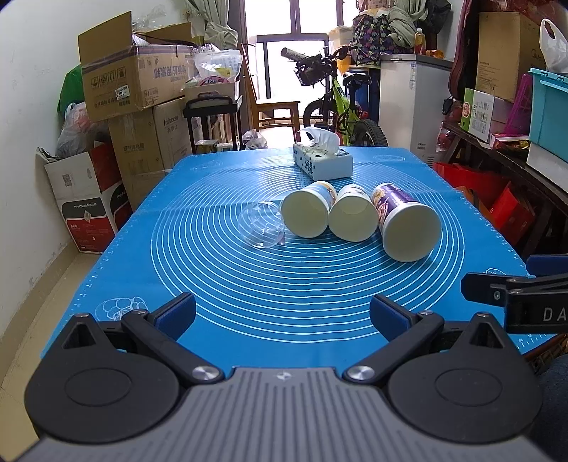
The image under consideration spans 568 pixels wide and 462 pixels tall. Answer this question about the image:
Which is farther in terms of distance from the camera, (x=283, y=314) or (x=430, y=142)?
(x=430, y=142)

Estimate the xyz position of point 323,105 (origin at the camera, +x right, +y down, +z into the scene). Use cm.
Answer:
(24.2, -81.0, 153.6)

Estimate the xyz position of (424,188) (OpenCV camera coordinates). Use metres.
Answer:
(0.292, -0.093, 0.495)

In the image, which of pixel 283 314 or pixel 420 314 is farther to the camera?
pixel 283 314

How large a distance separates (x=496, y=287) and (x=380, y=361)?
10.5 centimetres

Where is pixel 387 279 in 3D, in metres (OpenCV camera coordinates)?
(0.121, 0.055, 0.295)

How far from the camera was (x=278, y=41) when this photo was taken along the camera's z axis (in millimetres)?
2465

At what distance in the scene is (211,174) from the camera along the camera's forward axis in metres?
0.60

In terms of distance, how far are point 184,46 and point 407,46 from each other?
1.50 metres

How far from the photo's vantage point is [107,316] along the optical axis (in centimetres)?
25.8

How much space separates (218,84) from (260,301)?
83.8cm

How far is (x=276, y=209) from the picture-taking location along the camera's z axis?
441mm

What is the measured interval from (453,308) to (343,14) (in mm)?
3323

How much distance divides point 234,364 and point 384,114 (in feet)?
6.42

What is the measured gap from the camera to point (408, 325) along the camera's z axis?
0.10 m

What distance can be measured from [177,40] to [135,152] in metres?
0.58

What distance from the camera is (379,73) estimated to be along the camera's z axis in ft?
5.56

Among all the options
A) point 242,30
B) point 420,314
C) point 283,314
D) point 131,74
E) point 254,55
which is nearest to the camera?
point 420,314

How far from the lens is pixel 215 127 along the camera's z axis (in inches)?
56.93

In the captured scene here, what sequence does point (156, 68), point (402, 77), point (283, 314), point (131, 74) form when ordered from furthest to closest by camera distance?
point (402, 77), point (156, 68), point (131, 74), point (283, 314)

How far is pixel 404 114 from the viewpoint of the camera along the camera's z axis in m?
1.41

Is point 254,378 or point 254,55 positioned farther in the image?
point 254,55

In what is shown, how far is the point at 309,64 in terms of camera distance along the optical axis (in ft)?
4.06
